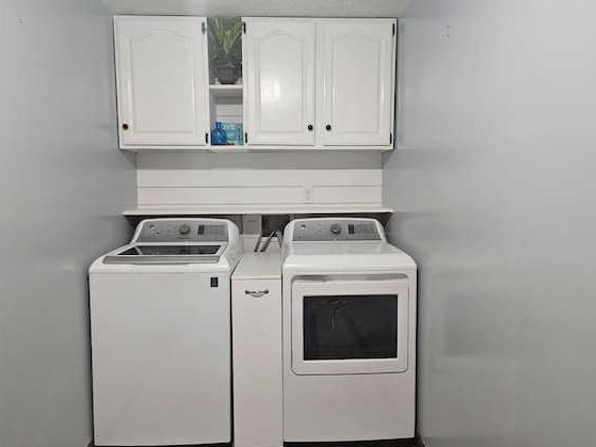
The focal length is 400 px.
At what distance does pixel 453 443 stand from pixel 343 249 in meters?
1.01

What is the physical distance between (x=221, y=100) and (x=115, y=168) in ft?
2.57

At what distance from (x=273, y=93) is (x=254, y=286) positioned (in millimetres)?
1129

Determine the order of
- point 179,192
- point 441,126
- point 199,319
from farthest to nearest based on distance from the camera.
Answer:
point 179,192
point 199,319
point 441,126

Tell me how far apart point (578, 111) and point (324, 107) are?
1618 mm

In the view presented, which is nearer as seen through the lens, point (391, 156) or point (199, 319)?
point (199, 319)

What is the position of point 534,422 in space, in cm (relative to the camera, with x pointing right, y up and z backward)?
(62, -52, -102)

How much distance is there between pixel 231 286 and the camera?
193cm

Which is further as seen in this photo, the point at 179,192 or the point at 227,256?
the point at 179,192

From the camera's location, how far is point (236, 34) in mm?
2297

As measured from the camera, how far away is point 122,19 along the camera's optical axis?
224 centimetres

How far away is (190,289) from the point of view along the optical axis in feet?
6.26

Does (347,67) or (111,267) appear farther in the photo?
(347,67)

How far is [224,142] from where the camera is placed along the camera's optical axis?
8.08 ft

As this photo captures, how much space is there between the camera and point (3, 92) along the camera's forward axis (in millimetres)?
1366

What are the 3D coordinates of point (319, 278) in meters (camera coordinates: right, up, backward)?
(0.10, -0.27, -1.90)

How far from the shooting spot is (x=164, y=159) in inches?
105

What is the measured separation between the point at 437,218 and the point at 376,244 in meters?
0.64

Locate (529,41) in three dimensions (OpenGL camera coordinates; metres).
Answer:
(0.60, 0.48, -1.01)

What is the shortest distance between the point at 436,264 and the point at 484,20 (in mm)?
944

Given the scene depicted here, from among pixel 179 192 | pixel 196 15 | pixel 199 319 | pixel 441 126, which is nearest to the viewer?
pixel 441 126

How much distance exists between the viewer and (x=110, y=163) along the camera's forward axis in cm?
222

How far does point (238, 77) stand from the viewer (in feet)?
8.02
